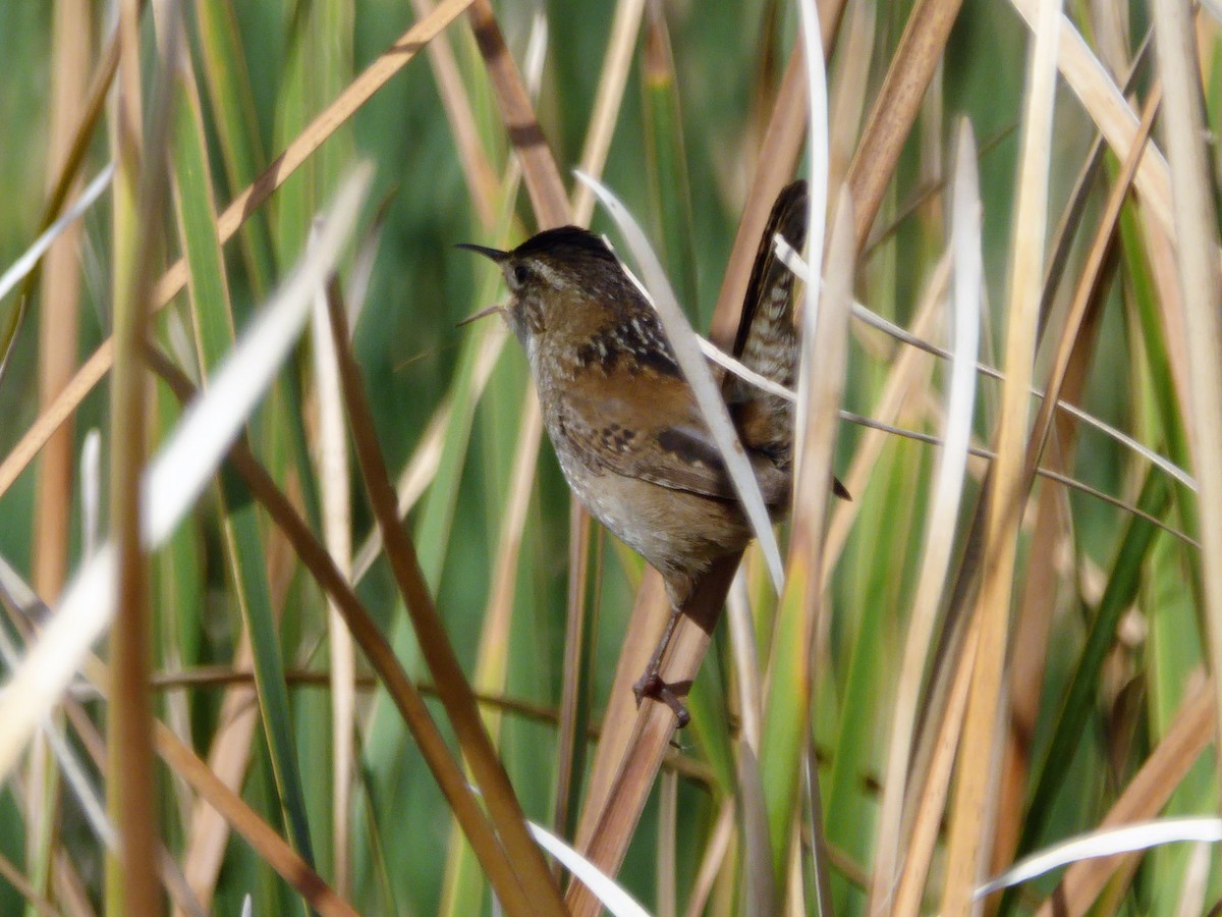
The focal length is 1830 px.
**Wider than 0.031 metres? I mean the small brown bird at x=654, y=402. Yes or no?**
yes

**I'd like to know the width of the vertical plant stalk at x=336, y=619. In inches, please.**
0.2 inches

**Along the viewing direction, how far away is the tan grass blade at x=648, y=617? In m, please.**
0.311 metres

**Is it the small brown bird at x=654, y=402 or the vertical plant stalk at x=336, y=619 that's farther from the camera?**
the small brown bird

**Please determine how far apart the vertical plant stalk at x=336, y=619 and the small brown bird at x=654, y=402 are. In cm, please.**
8.8 centimetres

